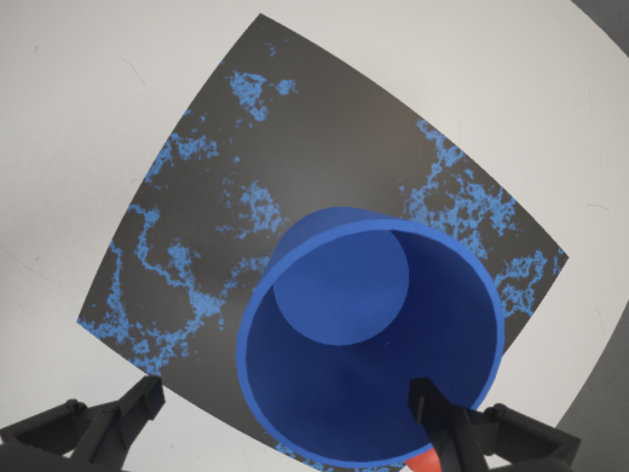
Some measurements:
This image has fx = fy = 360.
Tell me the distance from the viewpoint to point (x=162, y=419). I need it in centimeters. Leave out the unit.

22

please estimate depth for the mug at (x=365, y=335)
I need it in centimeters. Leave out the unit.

21

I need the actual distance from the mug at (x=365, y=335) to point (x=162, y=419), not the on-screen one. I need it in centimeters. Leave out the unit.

16

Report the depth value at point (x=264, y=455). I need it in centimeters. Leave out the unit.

23

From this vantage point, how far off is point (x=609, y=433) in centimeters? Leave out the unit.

124

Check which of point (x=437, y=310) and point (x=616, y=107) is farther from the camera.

point (x=616, y=107)

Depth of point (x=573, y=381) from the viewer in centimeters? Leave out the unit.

23

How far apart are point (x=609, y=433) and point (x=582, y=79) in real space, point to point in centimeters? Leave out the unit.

209

